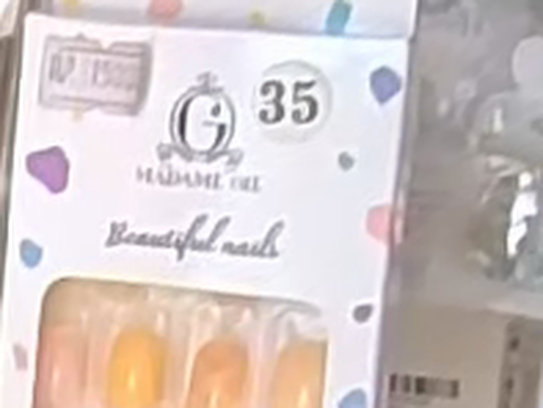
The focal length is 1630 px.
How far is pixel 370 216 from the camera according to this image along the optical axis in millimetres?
275

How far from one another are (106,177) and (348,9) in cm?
5.1

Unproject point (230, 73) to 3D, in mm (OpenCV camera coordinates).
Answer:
(-7, -22, 281)

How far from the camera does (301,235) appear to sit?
0.276 meters

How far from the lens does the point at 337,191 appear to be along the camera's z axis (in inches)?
10.87

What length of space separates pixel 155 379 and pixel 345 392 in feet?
0.116

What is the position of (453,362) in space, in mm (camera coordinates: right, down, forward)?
(47, 41, 427)

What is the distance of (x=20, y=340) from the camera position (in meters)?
0.290

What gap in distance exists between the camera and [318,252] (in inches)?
10.86

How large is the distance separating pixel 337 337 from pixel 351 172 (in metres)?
0.028

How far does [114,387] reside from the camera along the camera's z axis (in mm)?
290

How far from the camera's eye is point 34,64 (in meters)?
0.290

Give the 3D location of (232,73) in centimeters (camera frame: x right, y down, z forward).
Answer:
(-0.7, -2.2, 28.1)

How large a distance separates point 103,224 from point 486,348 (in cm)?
16.6

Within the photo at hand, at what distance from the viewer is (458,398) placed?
16.81 inches

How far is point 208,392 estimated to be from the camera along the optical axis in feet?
0.938
